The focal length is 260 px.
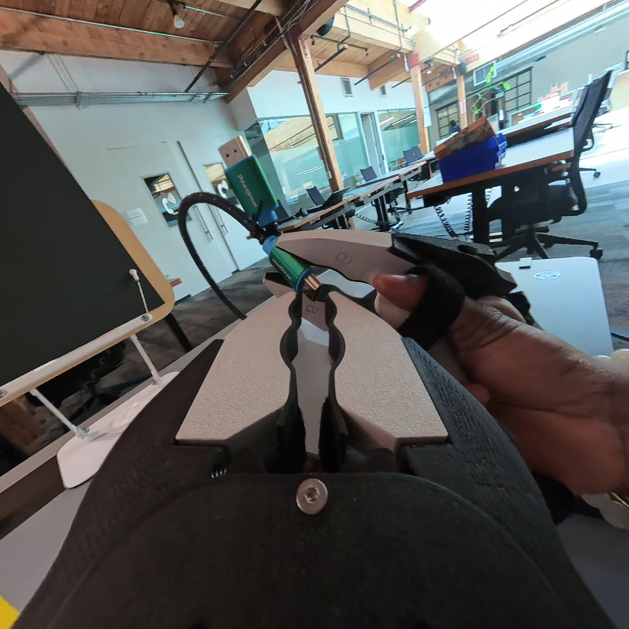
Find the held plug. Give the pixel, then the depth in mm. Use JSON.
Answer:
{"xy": [289, 272], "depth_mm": 139}

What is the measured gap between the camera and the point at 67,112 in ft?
11.343

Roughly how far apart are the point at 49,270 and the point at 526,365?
0.579 meters

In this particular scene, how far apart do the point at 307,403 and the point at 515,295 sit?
294 millimetres

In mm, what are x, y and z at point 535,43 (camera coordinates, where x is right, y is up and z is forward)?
(4015, 4933, 4802)

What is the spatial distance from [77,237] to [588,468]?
0.623 meters

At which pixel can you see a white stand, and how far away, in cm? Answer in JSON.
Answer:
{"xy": [98, 443], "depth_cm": 45.1}

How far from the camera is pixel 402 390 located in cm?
7.5

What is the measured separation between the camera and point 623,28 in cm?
420.6

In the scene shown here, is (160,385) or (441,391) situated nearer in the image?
(441,391)

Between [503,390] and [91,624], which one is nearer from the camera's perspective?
[91,624]

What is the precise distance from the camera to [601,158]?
3.545m

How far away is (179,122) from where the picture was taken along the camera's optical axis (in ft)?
14.637

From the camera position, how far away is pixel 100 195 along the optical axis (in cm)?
376.7

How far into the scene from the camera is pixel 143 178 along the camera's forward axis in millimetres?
4133

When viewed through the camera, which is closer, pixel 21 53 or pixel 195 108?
pixel 21 53

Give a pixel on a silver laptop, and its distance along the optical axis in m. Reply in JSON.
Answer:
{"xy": [561, 299], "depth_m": 0.398}

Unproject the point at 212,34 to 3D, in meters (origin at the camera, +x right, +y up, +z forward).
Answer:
(-1.532, 4.221, 3.974)

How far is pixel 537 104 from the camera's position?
475.6 centimetres

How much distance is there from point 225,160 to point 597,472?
21.3cm
